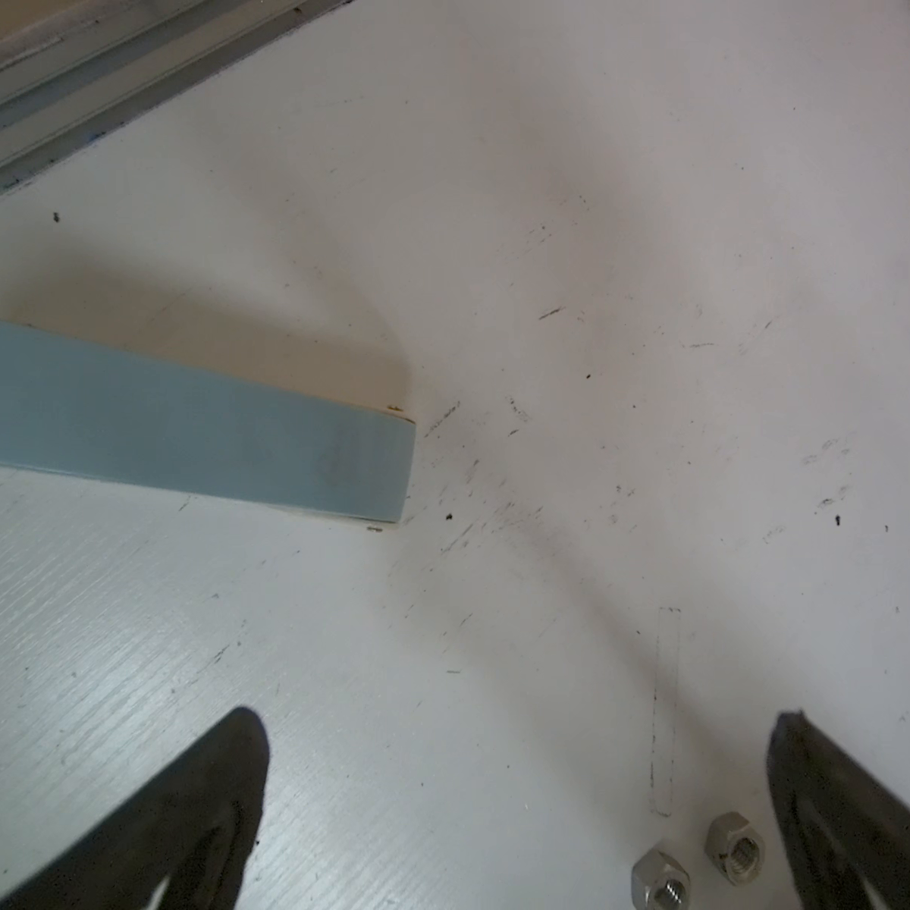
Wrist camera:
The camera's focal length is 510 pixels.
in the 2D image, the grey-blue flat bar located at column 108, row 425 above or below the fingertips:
above
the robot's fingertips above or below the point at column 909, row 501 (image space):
below
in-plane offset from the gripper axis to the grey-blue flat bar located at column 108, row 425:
104 mm left / 36 mm up
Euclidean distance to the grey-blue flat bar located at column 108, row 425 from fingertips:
125 mm
